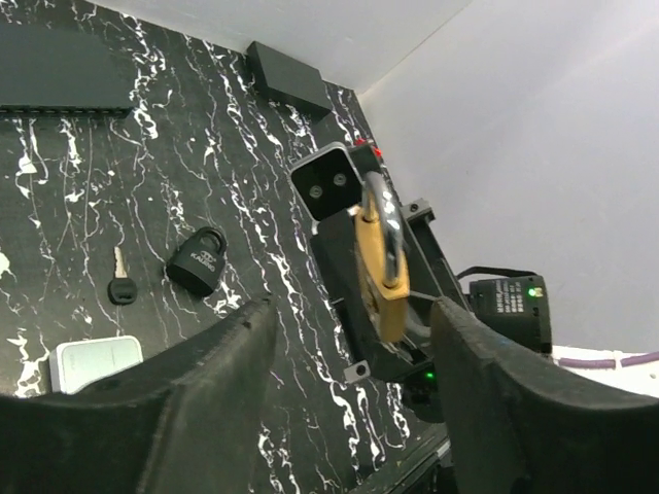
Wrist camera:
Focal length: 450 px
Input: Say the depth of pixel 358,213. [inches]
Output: 5.8 in
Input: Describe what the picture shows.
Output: A gripper's view of a black marbled table with a black padlock, a key, a white flat box and some black boxes, while another robot arm holds up a brass-coloured padlock.
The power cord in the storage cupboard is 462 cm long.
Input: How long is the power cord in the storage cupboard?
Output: 462 cm
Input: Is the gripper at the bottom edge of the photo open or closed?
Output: The gripper is open, with a gap between its fingers.
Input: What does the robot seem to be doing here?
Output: Handling padlocks
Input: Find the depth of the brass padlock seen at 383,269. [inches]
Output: 5.2 in
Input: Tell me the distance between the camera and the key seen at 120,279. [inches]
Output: 18.4 in
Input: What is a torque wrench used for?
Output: It is used to tighten a bolt or nut to a set amount of torque.
